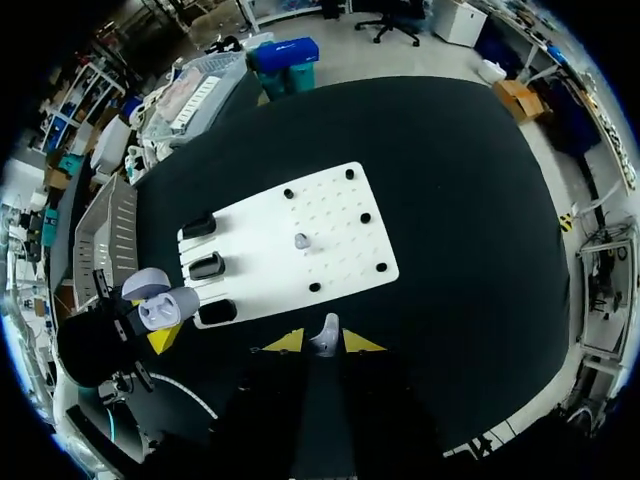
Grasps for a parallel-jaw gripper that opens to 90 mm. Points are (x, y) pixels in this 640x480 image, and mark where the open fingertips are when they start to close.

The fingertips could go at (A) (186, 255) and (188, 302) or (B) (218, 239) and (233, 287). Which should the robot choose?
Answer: B

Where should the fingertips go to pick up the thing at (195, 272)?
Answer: [[209, 251], [216, 285]]

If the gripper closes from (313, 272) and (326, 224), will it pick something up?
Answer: No

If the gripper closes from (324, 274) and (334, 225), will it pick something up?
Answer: No

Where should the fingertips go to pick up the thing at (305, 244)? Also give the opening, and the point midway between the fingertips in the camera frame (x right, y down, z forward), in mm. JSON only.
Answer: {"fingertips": [[293, 252], [316, 235]], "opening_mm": 34, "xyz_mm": [-23, -8, 246]}

